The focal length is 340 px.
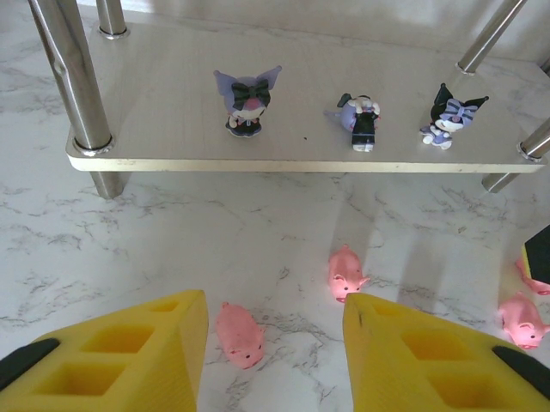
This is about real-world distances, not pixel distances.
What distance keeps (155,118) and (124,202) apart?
8.5 centimetres

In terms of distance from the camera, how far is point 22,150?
0.322 m

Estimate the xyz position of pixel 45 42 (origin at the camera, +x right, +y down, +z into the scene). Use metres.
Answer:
(-0.129, -0.092, 0.188)

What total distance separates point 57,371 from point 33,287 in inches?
9.94

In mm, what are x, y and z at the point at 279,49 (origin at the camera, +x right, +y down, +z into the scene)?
(7, -185, 399)

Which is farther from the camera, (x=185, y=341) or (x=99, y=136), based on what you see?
(x=99, y=136)

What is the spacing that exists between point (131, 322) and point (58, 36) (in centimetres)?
18.7

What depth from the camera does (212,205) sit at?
333 mm

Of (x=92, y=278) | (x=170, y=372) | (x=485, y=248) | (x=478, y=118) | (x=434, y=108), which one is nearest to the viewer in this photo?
(x=170, y=372)

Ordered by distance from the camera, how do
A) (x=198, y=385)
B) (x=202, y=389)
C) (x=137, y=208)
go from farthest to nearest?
(x=137, y=208), (x=202, y=389), (x=198, y=385)

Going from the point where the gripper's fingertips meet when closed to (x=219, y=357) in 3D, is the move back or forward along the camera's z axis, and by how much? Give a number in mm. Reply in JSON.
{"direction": "forward", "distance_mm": 162}

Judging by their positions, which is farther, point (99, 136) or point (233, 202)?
point (233, 202)

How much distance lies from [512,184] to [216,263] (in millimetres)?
417

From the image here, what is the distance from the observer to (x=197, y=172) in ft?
1.152

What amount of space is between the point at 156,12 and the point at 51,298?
43.7 cm

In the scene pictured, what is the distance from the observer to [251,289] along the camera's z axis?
293mm

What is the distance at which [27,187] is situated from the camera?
301 millimetres

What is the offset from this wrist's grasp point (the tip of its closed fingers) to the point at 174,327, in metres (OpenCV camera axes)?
(-0.021, -0.004, -0.026)

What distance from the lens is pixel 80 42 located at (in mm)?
198

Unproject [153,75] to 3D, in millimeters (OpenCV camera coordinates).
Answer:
(-117, -126, 325)

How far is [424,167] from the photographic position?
0.343 metres

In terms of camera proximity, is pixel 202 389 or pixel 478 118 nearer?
pixel 202 389

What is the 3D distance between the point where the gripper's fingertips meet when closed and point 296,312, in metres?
0.206

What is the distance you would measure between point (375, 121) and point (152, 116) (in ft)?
0.741

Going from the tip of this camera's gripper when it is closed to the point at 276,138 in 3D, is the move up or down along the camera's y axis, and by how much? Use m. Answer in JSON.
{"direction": "up", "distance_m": 0.091}

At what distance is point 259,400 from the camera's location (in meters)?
0.246

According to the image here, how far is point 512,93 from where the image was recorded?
1.987 ft
